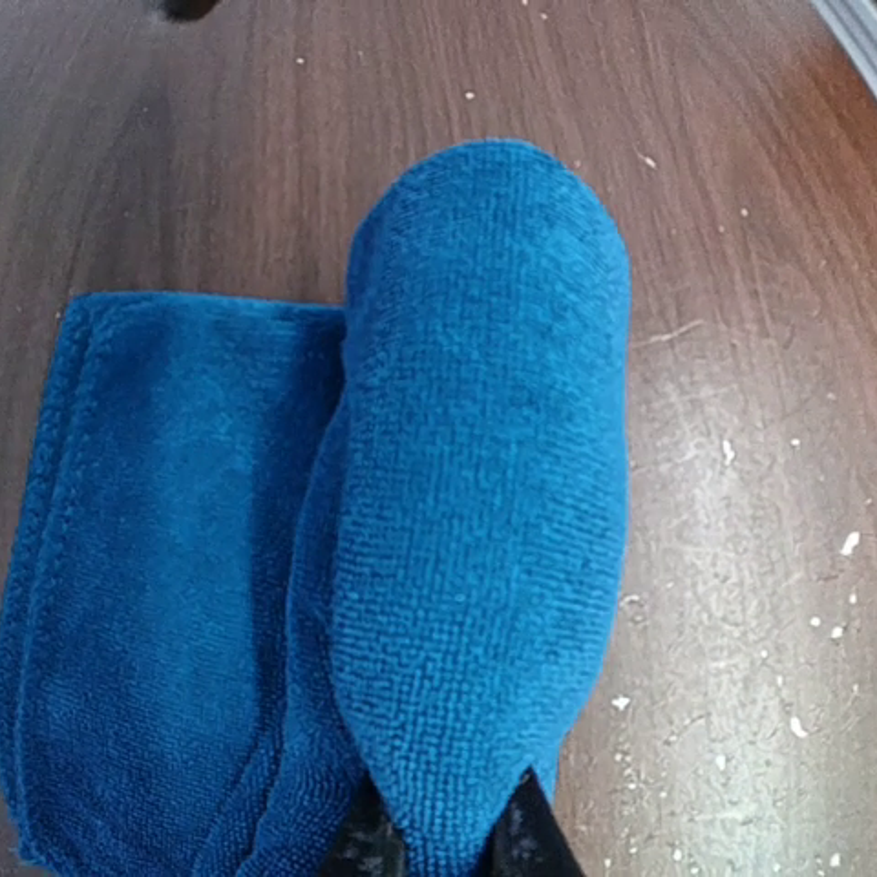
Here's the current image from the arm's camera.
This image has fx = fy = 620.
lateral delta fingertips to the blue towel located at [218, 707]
4.6 centimetres left, roughly.

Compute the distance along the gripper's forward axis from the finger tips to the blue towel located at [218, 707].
About 1.7 centimetres, forward only.

